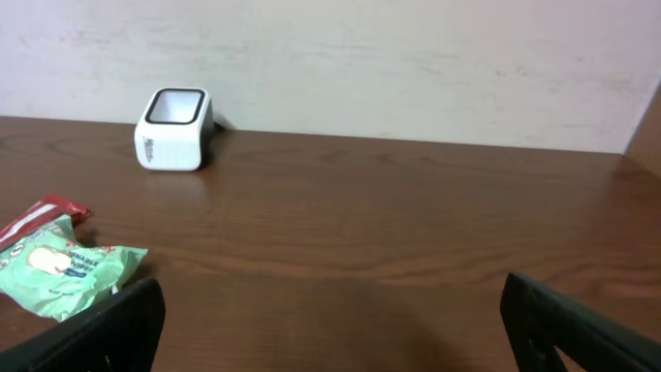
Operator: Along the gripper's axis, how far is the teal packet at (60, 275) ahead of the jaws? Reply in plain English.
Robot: The fingertips would draw level with the teal packet at (60, 275) after a forward move of 13 cm.
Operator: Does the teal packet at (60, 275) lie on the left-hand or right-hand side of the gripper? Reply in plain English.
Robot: With respect to the fingers, the teal packet at (60, 275) is located on the left.
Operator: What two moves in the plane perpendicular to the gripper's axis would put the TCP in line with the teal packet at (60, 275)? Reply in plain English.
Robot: The alignment correction needed for the teal packet at (60, 275) in the gripper's own frame is 21 cm left and 10 cm down.
